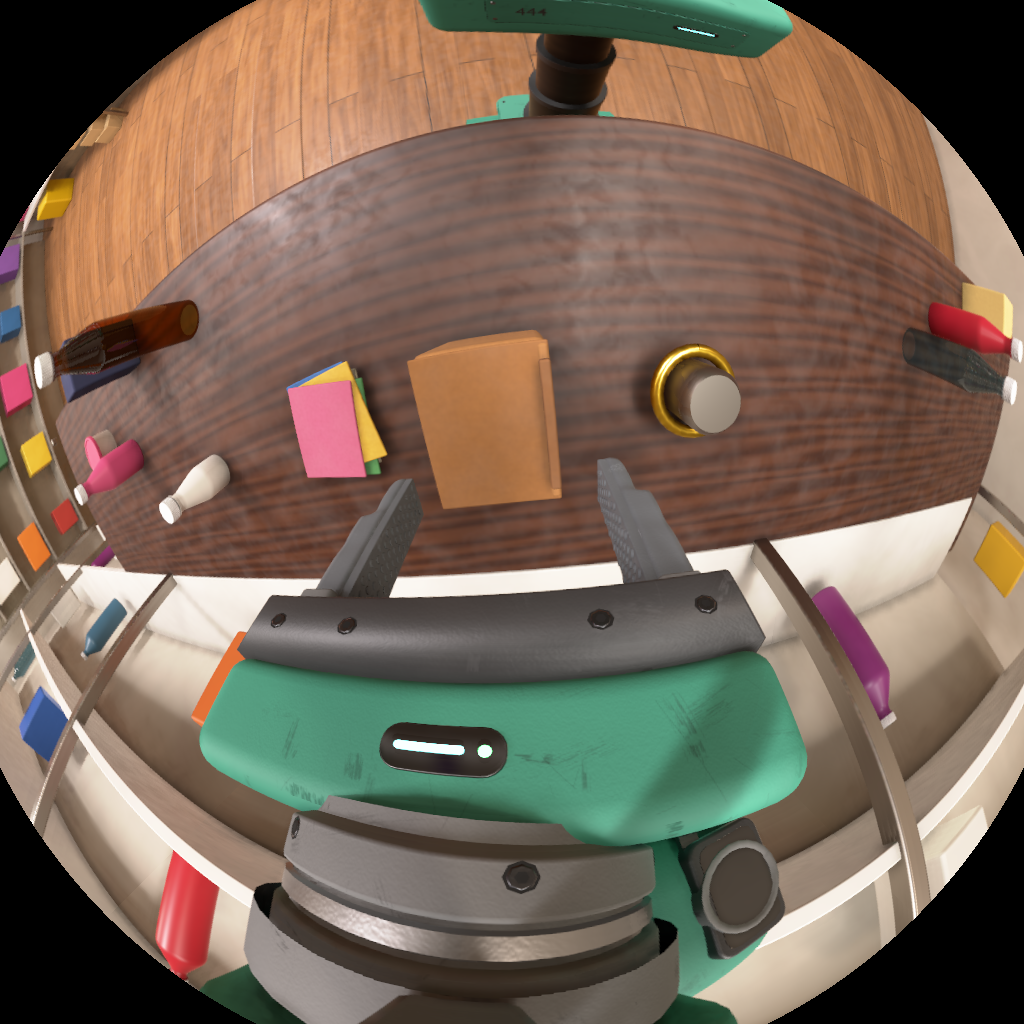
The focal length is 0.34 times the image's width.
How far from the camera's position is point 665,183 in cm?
21.2

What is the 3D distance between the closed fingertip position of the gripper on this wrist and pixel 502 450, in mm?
111

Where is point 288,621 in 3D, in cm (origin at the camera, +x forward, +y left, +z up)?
(6.5, 5.1, -2.5)

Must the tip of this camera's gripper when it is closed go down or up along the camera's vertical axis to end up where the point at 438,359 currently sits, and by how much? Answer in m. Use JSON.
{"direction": "up", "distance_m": 0.095}

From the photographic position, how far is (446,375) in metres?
0.227

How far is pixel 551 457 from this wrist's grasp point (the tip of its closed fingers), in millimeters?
107

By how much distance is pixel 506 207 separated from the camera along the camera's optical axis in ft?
0.801

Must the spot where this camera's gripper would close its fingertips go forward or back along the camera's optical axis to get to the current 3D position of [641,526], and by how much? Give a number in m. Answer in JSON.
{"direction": "back", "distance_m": 0.054}

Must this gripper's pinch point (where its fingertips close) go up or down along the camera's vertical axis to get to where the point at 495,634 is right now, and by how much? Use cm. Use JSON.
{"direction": "down", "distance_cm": 3.3}

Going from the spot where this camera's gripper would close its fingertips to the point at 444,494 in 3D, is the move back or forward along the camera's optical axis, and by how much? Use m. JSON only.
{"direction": "forward", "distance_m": 0.128}

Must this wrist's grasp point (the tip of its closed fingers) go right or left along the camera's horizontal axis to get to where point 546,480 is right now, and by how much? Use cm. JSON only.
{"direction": "right", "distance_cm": 3.0}

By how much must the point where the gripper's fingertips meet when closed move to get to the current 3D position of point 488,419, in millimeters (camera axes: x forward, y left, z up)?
(92, 14, 56)

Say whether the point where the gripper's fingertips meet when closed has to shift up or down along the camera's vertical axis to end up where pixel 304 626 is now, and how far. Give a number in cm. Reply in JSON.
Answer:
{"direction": "down", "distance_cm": 3.6}

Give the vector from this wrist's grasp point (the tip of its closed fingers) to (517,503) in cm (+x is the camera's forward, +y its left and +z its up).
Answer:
(27.6, -1.0, 0.0)

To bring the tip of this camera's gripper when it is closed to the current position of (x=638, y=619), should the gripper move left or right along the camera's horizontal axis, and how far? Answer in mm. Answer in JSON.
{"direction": "right", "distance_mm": 25}

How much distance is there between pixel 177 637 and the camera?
775mm

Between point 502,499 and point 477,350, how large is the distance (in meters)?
0.120

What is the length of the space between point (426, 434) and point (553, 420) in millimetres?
96

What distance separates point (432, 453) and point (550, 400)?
0.325 feet

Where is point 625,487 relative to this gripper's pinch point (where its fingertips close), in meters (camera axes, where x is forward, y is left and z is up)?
(-0.033, -0.044, -0.002)
